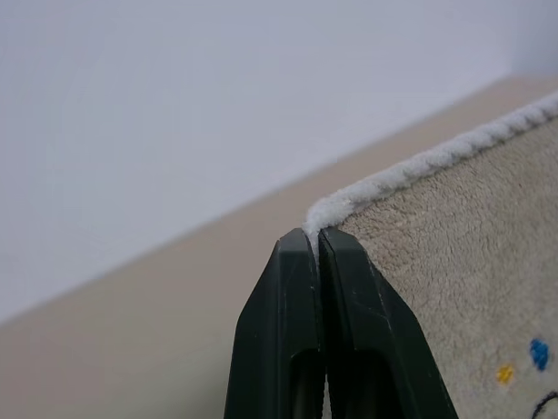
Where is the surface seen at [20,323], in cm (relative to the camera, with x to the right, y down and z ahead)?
(-30.4, 13.4, 41.7)

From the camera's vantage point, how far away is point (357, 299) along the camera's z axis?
66 millimetres

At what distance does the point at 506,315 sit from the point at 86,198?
0.452 m

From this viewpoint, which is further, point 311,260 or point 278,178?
point 278,178

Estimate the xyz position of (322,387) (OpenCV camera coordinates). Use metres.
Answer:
(0.008, 0.032, 0.064)

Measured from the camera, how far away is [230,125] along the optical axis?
0.500m

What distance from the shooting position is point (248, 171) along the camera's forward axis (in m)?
0.534

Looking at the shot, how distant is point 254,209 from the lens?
20.54 inches

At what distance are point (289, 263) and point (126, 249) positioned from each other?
1.496 feet

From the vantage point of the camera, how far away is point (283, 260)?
0.078 metres

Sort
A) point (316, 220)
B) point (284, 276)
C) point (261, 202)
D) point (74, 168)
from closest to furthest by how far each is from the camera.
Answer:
point (284, 276) < point (316, 220) < point (74, 168) < point (261, 202)

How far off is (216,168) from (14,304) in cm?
30.2

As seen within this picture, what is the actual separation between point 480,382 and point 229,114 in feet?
1.461

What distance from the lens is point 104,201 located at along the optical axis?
1.479 feet

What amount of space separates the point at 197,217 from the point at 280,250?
0.450m

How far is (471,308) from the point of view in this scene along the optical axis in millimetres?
113

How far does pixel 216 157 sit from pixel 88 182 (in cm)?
16.5

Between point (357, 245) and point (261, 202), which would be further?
point (261, 202)

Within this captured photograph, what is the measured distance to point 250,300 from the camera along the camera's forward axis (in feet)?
0.236

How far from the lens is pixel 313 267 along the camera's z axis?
7.7 cm

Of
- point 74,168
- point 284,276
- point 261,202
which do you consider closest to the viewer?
point 284,276

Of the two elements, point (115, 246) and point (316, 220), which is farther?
point (115, 246)

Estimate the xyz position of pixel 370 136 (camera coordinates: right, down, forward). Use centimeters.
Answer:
(16.1, -12.7, 62.9)
